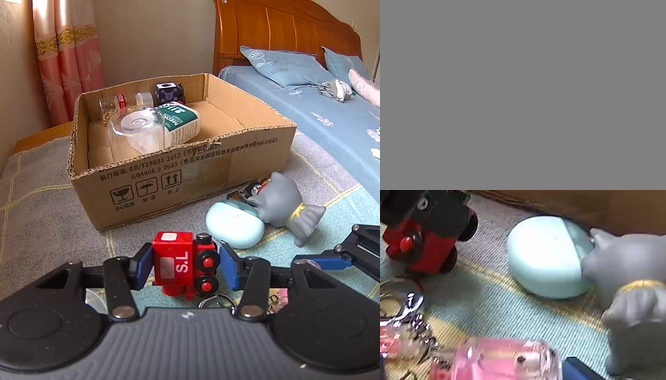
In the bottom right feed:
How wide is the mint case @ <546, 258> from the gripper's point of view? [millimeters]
40 millimeters
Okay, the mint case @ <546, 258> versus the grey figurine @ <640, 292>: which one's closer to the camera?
the grey figurine
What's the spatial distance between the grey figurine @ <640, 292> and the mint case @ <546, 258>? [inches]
2.4 inches
